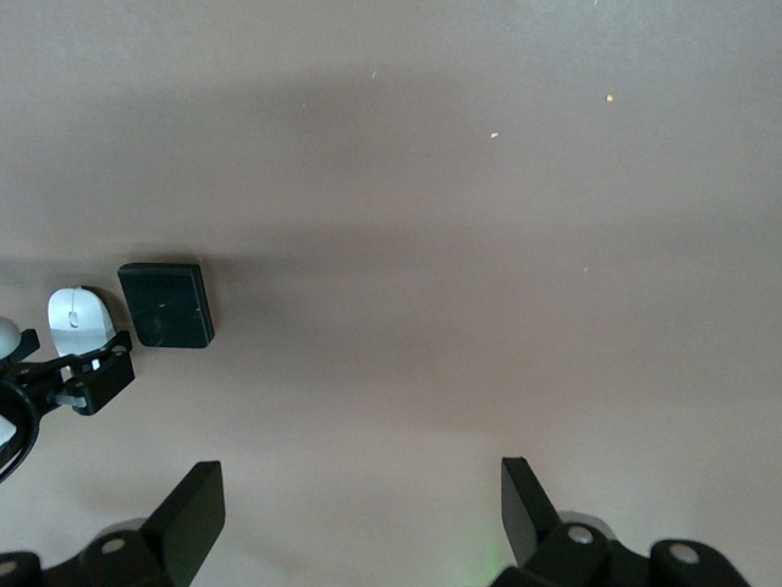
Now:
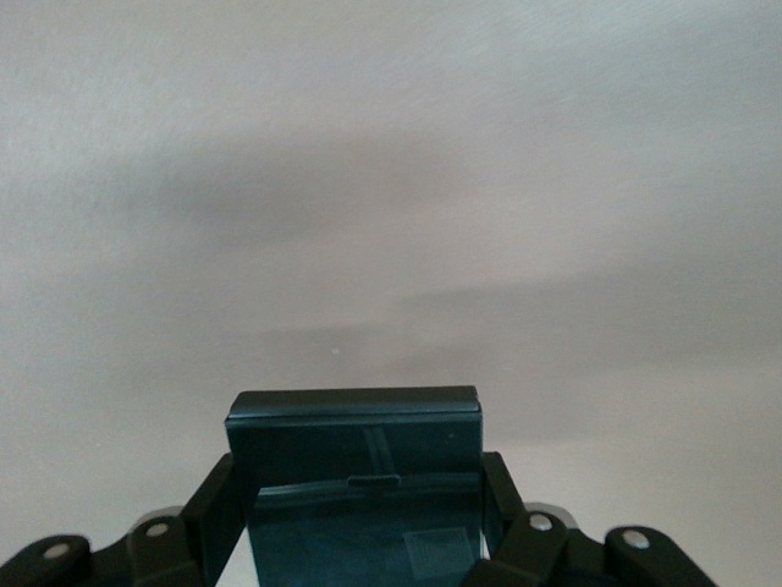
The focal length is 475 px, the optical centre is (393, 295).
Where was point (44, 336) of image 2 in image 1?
[48, 226]
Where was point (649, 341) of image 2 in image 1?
[359, 278]
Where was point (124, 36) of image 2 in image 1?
[98, 86]
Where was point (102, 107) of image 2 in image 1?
[85, 116]
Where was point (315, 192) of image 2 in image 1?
[189, 174]
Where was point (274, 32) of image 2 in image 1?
[169, 96]
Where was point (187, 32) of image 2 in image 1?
[128, 89]
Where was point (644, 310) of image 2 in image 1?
[355, 260]
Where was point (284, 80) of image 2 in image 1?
[173, 119]
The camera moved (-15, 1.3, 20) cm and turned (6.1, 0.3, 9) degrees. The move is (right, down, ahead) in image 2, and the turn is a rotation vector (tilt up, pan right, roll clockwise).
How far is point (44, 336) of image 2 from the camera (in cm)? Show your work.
Same point in image 1: (48, 226)
Lens distortion: small
With the camera's turn undone = (48, 226) rotated by (-6.1, -0.3, -9) degrees = (43, 331)
Shift in y = 331 - 336 = -5 px, too small to triangulate
Estimated depth ≈ 22.6 cm
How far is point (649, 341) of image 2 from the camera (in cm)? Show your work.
Same point in image 1: (359, 278)
Lens distortion: small
With the camera's turn undone = (359, 278) rotated by (-6.1, -0.3, -9) degrees = (358, 334)
Shift in x = 358 - 649 = -291 px
Pixels from centre = 358 - 393 = -35 px
Depth = (focal length × move right - pixels from centre × move ahead) / shift = (475 × (-15) - (-35) × 20) / (-291) = (-7125 - (-700)) / (-291) = -6425 / (-291) = 22.1 cm
